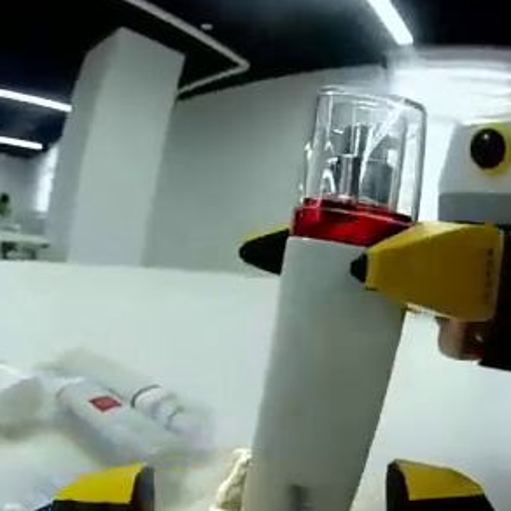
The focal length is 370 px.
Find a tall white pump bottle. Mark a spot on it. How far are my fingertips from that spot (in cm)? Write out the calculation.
Where the fingertips would meet: at (256, 442), depth ≈ 12.4 cm
Tall white pump bottle: at (335, 345), depth ≈ 10.1 cm
Forward = object depth - fingertip depth = 10.1 - 12.4 = -2.3 cm
Right of the fingertips ≈ 2.2 cm
Down from the fingertips ≈ -3.8 cm
Total distance = √(forward² + right² + down²) = √((-2.3)² + 2.2² + (-3.8)²) = 5.0 cm
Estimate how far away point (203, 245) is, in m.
3.469
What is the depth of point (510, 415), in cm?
32.0
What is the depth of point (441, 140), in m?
2.218
